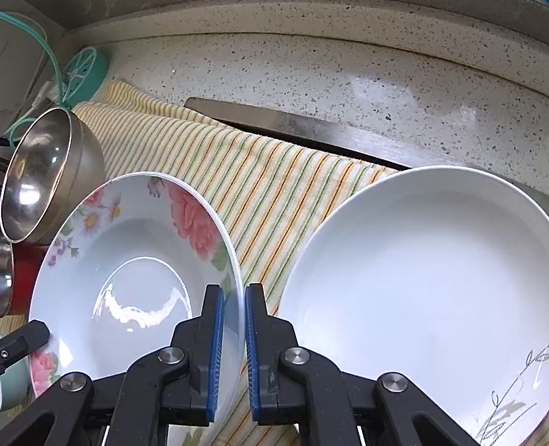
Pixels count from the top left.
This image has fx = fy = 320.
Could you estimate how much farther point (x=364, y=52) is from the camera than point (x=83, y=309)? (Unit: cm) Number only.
7.2
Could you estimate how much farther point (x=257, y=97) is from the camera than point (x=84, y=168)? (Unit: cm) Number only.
5.3
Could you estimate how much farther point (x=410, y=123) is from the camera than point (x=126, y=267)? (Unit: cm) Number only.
4.5
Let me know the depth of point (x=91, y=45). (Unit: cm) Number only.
45.2
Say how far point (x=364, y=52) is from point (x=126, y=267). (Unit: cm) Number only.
26.9
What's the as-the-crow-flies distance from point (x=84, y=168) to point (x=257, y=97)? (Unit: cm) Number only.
17.2
